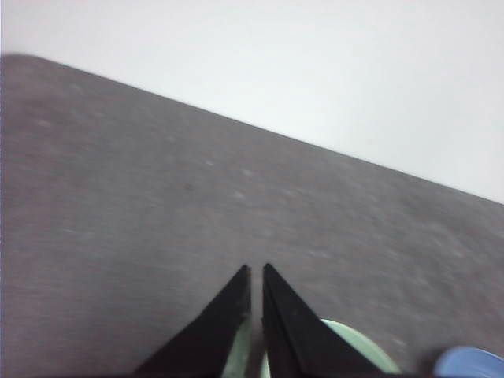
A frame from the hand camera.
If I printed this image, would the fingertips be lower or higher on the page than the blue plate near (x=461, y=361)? higher
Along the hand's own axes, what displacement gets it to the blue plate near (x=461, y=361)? right by 23.2 cm; down by 25.8 cm; forward by 21.1 cm
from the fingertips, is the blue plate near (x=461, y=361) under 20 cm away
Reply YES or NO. NO
